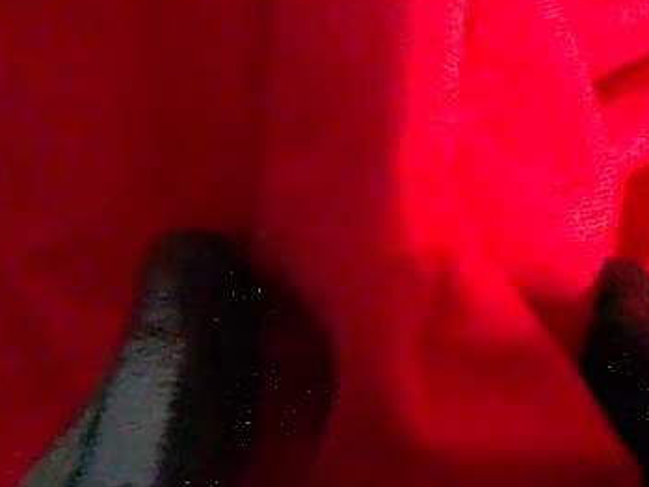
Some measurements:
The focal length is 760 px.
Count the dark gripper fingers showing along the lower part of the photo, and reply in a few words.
Two dark fingers

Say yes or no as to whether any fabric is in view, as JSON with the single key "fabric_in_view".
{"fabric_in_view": "yes"}

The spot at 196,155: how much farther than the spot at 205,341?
0.8 inches

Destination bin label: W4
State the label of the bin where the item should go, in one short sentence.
The item should go in bin W4.

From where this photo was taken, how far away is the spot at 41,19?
3.9 inches

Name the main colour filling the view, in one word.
Red

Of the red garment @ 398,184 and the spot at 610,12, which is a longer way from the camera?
The spot at 610,12

